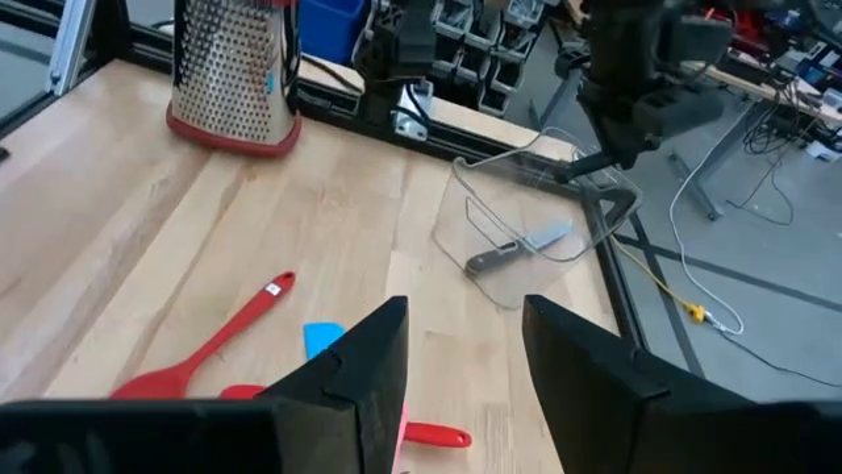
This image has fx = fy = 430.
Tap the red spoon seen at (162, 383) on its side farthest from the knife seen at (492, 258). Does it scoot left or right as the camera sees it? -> Right.
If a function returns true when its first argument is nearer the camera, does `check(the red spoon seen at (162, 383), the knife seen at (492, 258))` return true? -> Yes.
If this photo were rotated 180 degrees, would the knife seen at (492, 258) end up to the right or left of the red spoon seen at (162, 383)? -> Left.
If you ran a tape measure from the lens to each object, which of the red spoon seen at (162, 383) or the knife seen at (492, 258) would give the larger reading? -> The knife.
